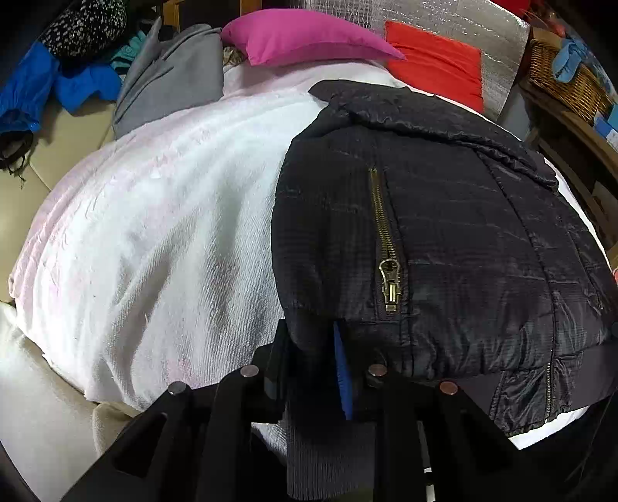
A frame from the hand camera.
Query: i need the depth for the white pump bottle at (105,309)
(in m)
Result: white pump bottle not found
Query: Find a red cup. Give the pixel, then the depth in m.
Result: not found
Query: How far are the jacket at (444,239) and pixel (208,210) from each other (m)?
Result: 0.192
